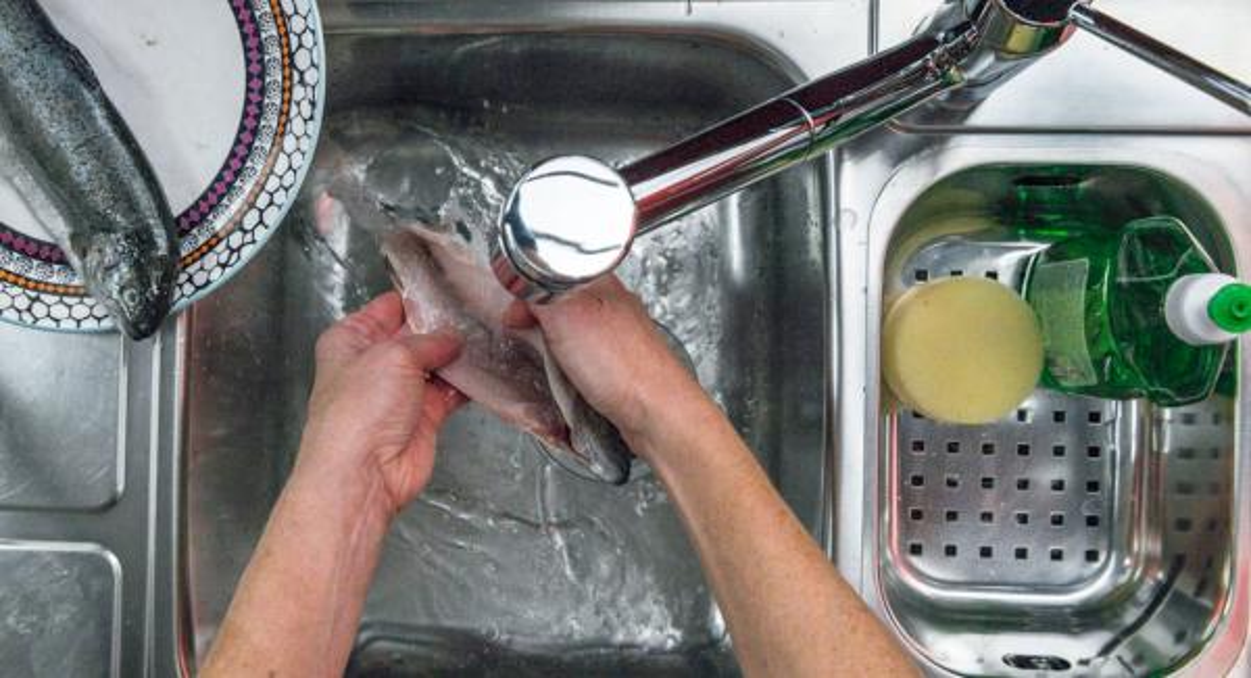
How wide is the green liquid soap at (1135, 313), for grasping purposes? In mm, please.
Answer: Best guess: 103mm.
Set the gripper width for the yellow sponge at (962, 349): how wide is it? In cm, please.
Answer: roughly 9.2cm
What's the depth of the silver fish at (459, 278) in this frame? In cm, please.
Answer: I'd say 89.8cm.
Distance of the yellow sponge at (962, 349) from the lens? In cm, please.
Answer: Around 92.2cm.
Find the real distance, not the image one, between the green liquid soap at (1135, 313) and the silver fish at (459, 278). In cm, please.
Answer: Around 37.9cm.
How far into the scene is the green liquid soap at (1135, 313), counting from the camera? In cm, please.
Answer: Its depth is about 88.7cm.
